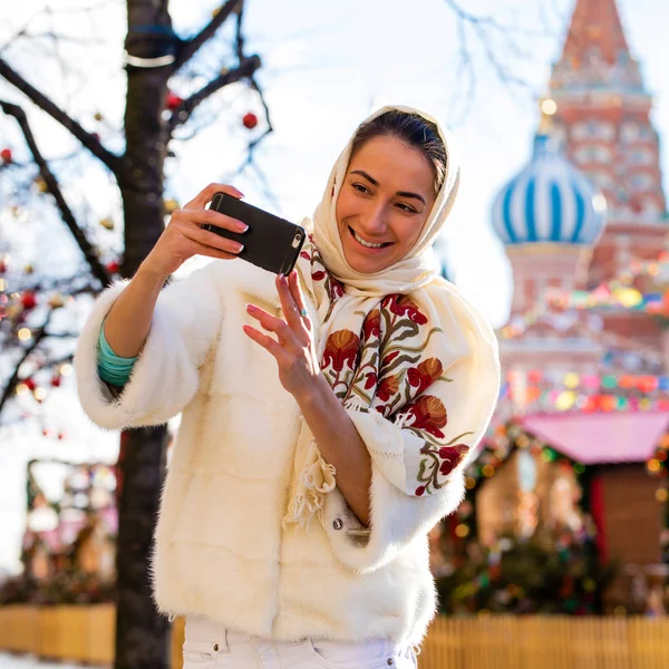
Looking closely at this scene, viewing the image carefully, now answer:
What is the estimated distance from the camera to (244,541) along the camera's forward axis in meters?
2.41

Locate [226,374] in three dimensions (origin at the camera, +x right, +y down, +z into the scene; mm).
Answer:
(-216, 80, 2512)

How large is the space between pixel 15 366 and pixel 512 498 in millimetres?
18142

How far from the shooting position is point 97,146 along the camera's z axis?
480cm

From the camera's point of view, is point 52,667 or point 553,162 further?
point 553,162

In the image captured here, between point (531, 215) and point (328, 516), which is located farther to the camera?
point (531, 215)

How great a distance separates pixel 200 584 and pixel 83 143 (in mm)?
2734

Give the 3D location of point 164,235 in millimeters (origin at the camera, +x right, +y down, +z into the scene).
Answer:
(-315, -183, 2312)

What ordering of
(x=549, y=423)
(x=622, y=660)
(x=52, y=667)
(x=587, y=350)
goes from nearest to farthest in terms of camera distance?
(x=622, y=660) < (x=549, y=423) < (x=52, y=667) < (x=587, y=350)

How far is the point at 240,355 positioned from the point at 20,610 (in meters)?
20.2

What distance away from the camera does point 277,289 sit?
2336mm

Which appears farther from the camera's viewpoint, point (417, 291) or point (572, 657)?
point (572, 657)

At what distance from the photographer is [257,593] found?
2.38 m

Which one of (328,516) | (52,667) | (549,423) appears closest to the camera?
(328,516)

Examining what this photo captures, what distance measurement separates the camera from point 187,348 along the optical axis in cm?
246

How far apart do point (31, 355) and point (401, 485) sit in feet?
23.3

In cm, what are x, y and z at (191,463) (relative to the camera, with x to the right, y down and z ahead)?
(-29, 26, 251)

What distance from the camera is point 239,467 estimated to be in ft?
8.05

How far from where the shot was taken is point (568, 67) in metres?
7.19

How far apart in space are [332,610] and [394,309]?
641mm

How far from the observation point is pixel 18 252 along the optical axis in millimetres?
9672

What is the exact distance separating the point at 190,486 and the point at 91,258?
2832 millimetres

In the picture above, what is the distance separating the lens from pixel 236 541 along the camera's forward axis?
7.92ft
